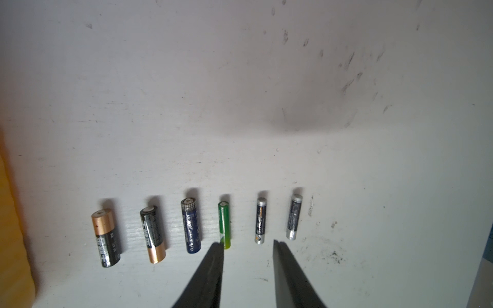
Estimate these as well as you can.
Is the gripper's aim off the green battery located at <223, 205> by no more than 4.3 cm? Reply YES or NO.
YES
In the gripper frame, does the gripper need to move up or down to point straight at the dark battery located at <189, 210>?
down
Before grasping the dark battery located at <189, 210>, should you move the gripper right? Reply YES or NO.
NO
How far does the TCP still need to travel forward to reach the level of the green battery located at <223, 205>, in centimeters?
about 5.8 cm
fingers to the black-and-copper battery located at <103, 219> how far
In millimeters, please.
about 134 mm
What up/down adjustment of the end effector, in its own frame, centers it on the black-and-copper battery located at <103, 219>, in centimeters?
down by 2.6 cm
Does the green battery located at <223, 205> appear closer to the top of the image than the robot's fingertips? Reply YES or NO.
YES
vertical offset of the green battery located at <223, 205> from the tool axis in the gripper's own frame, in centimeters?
down by 2.3 cm
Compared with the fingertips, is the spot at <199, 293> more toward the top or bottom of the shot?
bottom
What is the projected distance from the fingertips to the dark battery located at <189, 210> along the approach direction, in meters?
about 0.051 m
